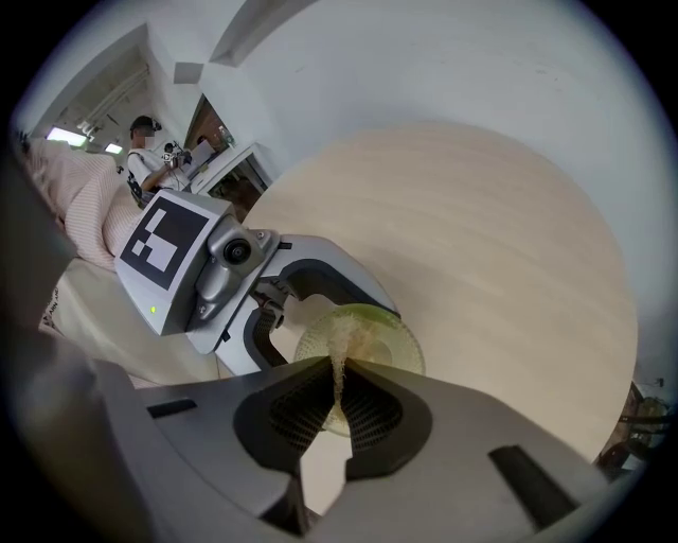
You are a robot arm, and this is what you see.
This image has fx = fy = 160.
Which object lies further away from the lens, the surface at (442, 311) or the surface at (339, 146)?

surface at (339, 146)

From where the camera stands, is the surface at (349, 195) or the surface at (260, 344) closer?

surface at (260, 344)

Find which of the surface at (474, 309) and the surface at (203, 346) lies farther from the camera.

surface at (474, 309)

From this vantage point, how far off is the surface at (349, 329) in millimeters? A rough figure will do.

110

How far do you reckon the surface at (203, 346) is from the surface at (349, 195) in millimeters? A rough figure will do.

304

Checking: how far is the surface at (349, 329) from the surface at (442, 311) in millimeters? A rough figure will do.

121

